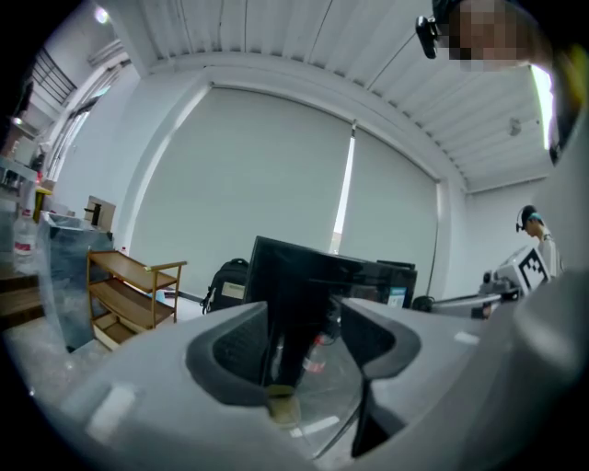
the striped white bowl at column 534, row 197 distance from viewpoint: can't see any striped white bowl
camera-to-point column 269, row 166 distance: 109 cm
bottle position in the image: column 318, row 351
